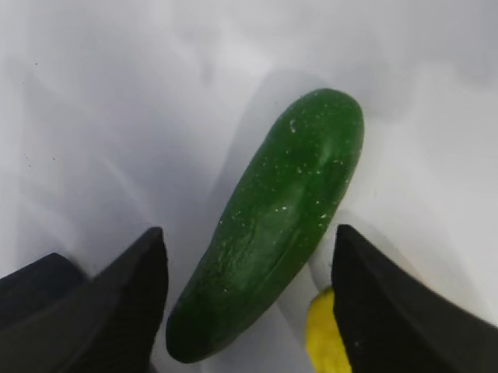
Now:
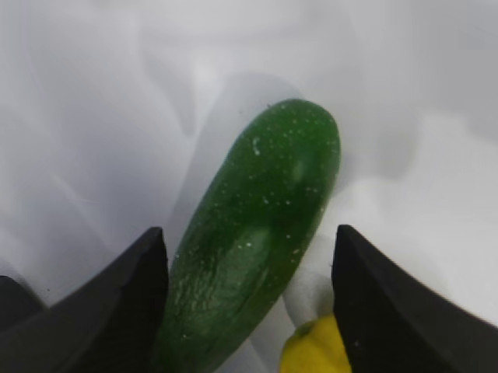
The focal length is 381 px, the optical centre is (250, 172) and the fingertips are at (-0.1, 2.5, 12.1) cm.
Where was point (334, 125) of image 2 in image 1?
[359, 109]
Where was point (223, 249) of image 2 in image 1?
[262, 213]
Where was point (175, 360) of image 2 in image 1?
[217, 311]
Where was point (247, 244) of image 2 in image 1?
[282, 208]
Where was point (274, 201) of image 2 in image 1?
[306, 171]
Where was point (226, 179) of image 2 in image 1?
[266, 154]
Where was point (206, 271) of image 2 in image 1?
[246, 232]
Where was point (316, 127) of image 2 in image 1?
[343, 110]
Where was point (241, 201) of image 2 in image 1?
[279, 171]
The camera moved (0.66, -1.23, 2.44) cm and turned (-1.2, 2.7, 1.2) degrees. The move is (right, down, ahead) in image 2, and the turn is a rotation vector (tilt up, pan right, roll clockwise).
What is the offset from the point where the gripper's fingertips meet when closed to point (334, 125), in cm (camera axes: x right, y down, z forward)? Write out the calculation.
In image 1: (359, 109)
Lens distortion: small
Without the rotation = (359, 109) rotated by (1.2, -2.7, -1.2) degrees = (339, 100)
Parallax in y = 100 - 125 = -25 px
Pixels from centre = 100 - 172 = -72 px
Depth = (focal length * move down - pixels from centre * move ahead) / parallax = (381 * (-1.23) - (-72) * 2.44) / (-25) = (-468.63 - (-175.68)) / (-25) = -292.95 / (-25) = 11.7 cm
Right of the camera = (x - centre x) * depth / focal length = (334 - 250) * 11.7 / 381 = 2.6 cm
Down from the camera = (y - centre y) * depth / focal length = (125 - 172) * 11.7 / 381 = -1.4 cm
Offset = (right, down, depth) - fingertips = (2.6, -1.4, 11.7) - (-0.1, 2.5, 12.1) = (2.7, -3.9, -0.4) cm
Between the fingers? no
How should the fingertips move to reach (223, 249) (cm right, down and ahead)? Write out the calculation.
In image 1: (262, 213)
Lens distortion: small
Without the rotation = (262, 213) rotated by (1.2, -2.7, -1.2) degrees = (245, 205)
Parallax in y = 205 - 249 = -44 px
Pixels from centre = 205 - 172 = 33 px
Depth = (focal length * move down - pixels from centre * move ahead) / parallax = (381 * (-1.23) - 33 * 2.44) / (-44) = (-468.63 - 80.52) / (-44) = -549.15 / (-44) = 12.5 cm
Right of the camera = (x - centre x) * depth / focal length = (223 - 250) * 12.5 / 381 = -0.9 cm
Down from the camera = (y - centre y) * depth / focal length = (249 - 172) * 12.5 / 381 = 2.5 cm
Offset = (right, down, depth) - fingertips = (-0.9, 2.5, 12.5) - (-0.1, 2.5, 12.1) = (-0.8, 0.0, 0.4) cm
Between the fingers? yes
